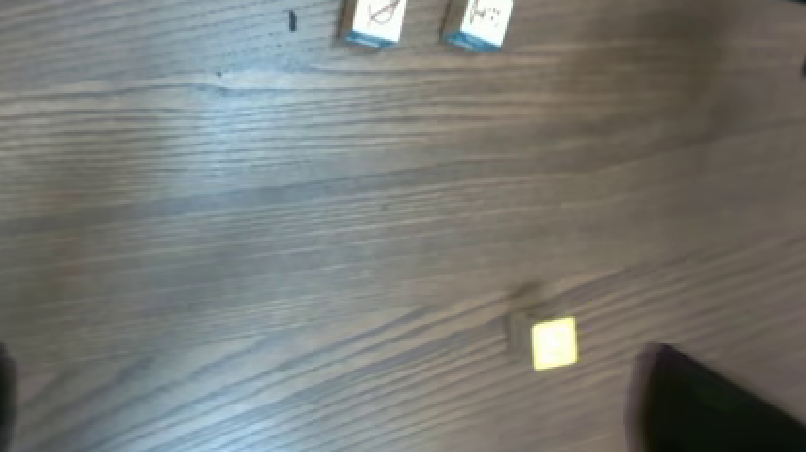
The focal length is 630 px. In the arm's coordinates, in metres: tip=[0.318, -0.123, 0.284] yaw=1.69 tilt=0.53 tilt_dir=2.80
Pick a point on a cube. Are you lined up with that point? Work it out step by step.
Cube: at (478, 14)
Where the gripper would land: (190, 216)
Gap right in the image ≈ 0.173 m
Gap up in the image ≈ 0.124 m
Image right, in the arm's axes = (cos(yaw), sin(yaw)) = (cos(1.69), sin(1.69)) = (-0.119, 0.993)
Image up, in the arm's axes = (-sin(yaw), cos(yaw)) = (-0.993, -0.119)
Move = gap right · image right + gap up · image up = 0.173 · (-0.119, 0.993) + 0.124 · (-0.993, -0.119) = (-0.144, 0.157) m
Target = tip + move = (0.318, -0.123) + (-0.144, 0.157) = (0.174, 0.034) m
Length of the move = √((-0.144)² + 0.157²) = 0.213 m
Lined up (within 0.02 m)? 0.213 ≥ 0.02, so no
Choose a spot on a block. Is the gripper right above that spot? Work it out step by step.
Block: at (379, 0)
Where the gripper would land: (190, 216)
Gap right in the image ≈ 0.108 m
Gap up in the image ≈ 0.128 m
Image right, in the arm's axes = (cos(yaw), sin(yaw)) = (cos(1.69), sin(1.69)) = (-0.119, 0.993)
Image up, in the arm's axes = (-sin(yaw), cos(yaw)) = (-0.993, -0.119)
Move = gap right · image right + gap up · image up = 0.108 · (-0.119, 0.993) + 0.128 · (-0.993, -0.119) = (-0.140, 0.092) m
Target = tip + move = (0.318, -0.123) + (-0.140, 0.092) = (0.178, -0.031) m
Length of the move = √((-0.140)² + 0.092²) = 0.168 m
Lined up (within 0.02 m)? 0.168 ≥ 0.02, so no
